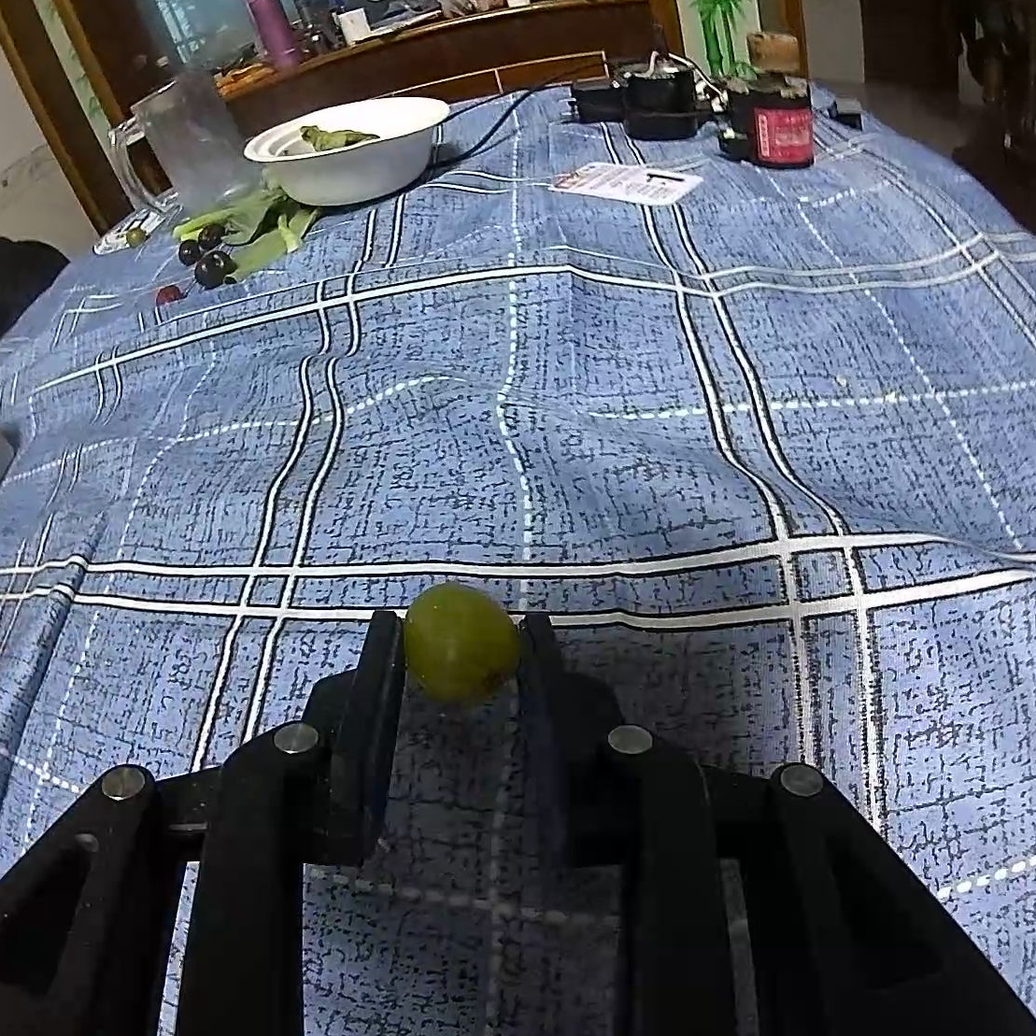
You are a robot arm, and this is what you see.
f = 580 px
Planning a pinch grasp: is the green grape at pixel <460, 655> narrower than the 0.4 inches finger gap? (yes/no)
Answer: No.
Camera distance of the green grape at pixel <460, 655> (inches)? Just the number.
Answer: 4
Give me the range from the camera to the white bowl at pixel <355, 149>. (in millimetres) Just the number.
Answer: 314
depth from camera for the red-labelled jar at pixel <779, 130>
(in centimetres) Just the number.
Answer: 26
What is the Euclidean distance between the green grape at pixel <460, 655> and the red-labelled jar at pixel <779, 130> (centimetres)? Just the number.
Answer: 36
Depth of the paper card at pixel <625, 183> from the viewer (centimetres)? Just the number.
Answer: 30
